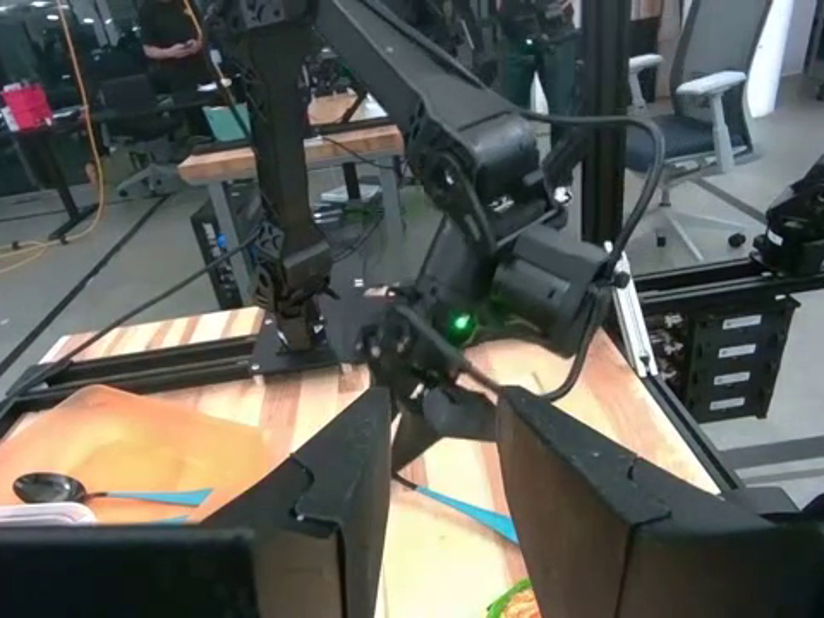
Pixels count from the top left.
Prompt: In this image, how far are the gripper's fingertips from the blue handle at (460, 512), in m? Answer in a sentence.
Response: From the fingertips, the distance to the blue handle at (460, 512) comes to 0.392 m.

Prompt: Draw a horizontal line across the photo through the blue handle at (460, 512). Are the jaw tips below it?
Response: No.

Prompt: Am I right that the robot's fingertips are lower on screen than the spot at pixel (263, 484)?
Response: No.

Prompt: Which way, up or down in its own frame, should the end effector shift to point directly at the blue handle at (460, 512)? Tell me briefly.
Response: It's down.

